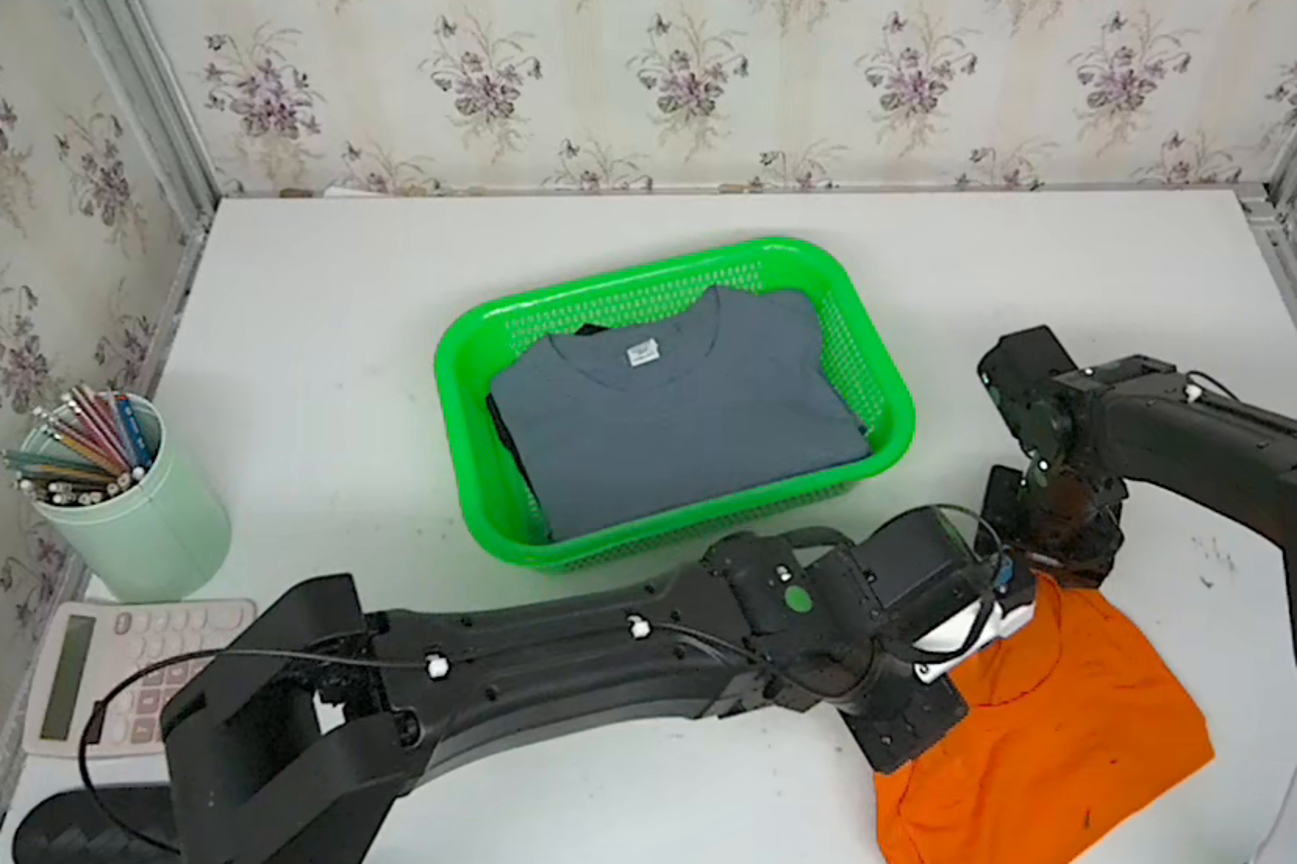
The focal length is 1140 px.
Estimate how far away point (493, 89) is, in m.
1.19
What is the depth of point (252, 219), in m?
1.24
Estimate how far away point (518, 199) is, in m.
1.26
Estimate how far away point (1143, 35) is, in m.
1.14
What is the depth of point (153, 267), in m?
1.18
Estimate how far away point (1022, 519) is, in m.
0.86
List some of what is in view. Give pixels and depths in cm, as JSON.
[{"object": "coloured pencils bundle", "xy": [96, 446], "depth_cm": 88.3}, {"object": "pale green pencil cup", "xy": [105, 469], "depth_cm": 89.2}]
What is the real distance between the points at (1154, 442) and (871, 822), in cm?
34.2
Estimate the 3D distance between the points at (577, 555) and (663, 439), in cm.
16.7
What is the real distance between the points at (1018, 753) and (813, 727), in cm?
15.1
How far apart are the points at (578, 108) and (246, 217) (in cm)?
39.0
